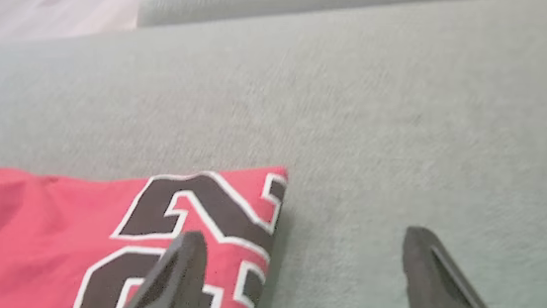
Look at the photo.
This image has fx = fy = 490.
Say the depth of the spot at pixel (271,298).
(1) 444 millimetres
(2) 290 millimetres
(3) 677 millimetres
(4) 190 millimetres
4
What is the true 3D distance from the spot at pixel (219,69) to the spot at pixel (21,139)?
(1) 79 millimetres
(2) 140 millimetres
2
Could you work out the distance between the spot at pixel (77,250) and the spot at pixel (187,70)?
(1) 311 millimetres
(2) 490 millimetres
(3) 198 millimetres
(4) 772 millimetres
3
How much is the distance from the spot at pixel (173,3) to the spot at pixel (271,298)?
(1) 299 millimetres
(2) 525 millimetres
2
